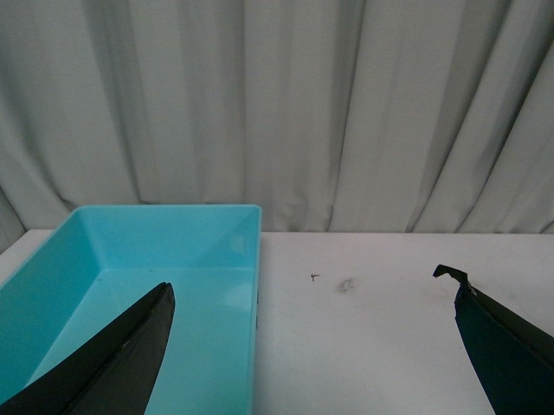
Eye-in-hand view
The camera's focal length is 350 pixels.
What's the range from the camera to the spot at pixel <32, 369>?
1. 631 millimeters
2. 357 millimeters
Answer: 2
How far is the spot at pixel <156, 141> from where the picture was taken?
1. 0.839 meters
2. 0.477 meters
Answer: 2
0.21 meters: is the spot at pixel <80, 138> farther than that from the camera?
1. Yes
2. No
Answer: 1
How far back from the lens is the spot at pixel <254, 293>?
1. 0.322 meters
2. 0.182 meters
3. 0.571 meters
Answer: 1
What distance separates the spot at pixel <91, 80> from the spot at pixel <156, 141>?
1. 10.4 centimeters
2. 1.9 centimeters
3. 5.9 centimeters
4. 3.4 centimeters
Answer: 1
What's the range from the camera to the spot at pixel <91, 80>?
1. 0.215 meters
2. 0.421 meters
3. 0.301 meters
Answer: 2
